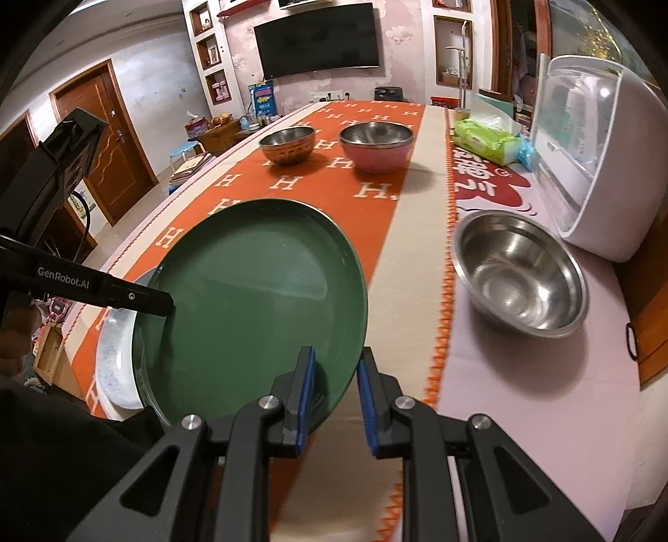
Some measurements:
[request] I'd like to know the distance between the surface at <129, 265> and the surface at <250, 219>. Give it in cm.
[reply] 31.3
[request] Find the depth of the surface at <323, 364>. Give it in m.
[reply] 0.125
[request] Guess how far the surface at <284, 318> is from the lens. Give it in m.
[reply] 0.146
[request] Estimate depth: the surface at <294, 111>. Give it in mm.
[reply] 776
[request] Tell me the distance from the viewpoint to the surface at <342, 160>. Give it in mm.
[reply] 426
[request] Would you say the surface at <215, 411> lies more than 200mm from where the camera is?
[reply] no
